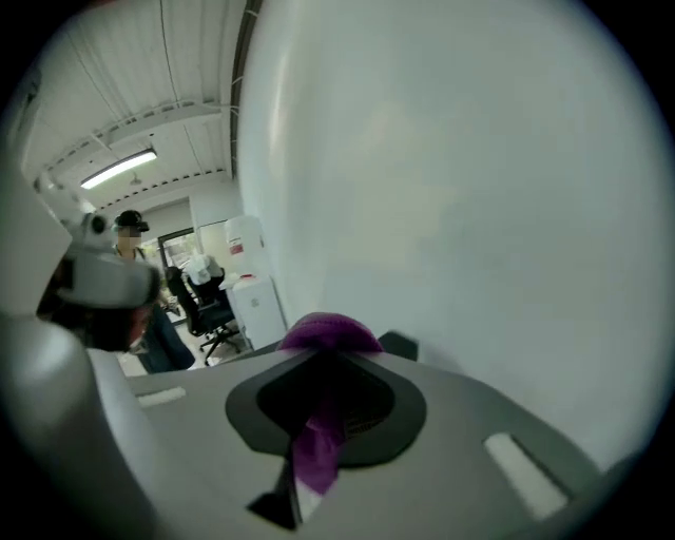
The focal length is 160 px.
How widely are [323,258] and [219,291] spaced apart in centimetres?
212.3

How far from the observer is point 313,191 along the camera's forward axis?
0.311m

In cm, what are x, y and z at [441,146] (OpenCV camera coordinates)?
(9.2, -10.8, 10.7)

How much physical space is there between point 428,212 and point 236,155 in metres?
3.315

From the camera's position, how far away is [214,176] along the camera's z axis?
2624 millimetres

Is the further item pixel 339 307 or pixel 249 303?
pixel 249 303

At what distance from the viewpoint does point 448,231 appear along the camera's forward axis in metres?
0.129

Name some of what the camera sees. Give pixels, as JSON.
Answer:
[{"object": "cloth", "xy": [315, 422]}]

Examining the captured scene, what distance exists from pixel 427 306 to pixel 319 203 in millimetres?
266

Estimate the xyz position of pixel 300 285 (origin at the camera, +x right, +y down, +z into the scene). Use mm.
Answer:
(-139, 66, 572)

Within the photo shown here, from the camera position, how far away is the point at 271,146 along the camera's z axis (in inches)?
18.54

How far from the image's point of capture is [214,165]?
7.766 ft

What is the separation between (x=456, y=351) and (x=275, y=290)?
1.155m

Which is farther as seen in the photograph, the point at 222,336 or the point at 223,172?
the point at 223,172

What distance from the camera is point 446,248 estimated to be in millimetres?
134

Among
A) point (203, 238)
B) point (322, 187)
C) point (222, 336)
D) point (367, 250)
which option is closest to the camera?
point (367, 250)

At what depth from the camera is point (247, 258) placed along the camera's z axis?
106.2cm

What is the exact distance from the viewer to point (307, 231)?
1.286 ft
